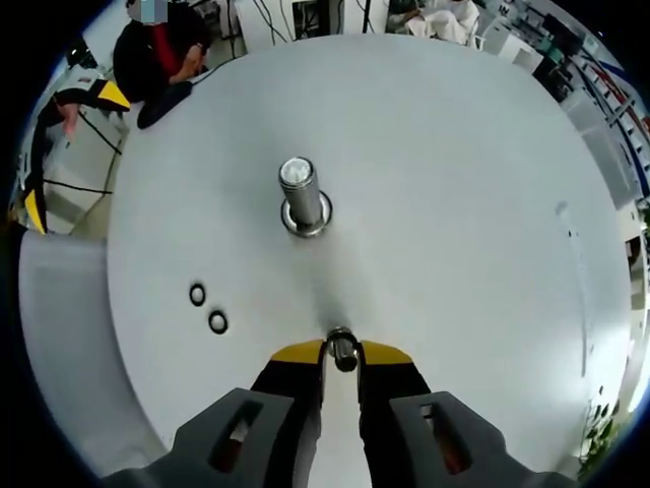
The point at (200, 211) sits 16.9 centimeters from the camera.
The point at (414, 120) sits 19.4 centimeters from the camera.
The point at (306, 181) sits 9.8 centimeters from the camera.
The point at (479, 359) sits 13.6 centimeters from the camera.
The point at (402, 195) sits 17.0 centimeters from the camera.
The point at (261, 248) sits 16.0 centimeters from the camera.
